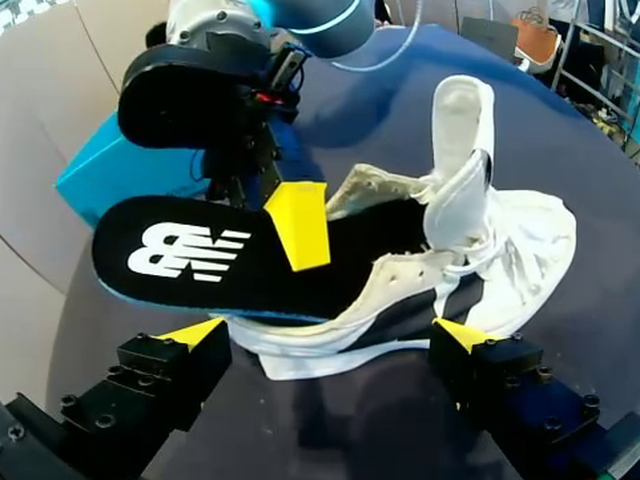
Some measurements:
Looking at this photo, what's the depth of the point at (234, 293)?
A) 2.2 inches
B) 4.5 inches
B
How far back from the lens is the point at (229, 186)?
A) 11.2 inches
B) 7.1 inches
B
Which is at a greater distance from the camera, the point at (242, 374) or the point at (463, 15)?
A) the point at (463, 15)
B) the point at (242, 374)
A
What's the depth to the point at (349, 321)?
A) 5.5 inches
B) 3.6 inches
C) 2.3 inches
A
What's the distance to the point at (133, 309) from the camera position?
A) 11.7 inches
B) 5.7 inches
A
